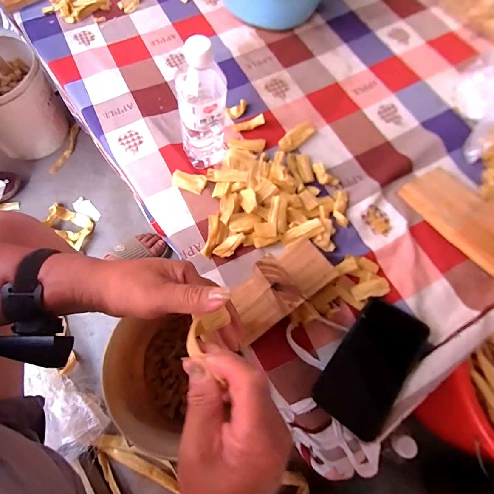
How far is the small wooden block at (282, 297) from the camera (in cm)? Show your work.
Edge pixels: (243, 340), (335, 268)
Physical span parallel to the image plane ≈ 14.9 cm
Span in the image = sqrt((335 - 243)^2 + (340 - 268)^2) = 117 px
Focal length ≈ 330 px
Distance = focal length * physical span / span in the image = 330 * 14.9 / 117 = 42.0 cm
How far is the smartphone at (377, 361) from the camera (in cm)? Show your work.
Edge pixels: (404, 310), (340, 423)
Physical span parallel to the image plane ≈ 16.2 cm
Span in the image = sqrt((404 - 340)^2 + (423 - 310)^2) = 130 px
Distance = focal length * physical span / span in the image = 330 * 16.2 / 130 = 41.1 cm
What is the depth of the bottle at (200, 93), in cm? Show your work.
Edge pixels: (200, 35), (200, 168)
Physical span parallel to the image plane ≈ 19.3 cm
Span in the image = 168 - 35 = 133 px
Distance = focal length * physical span / span in the image = 330 * 19.3 / 133 = 47.9 cm
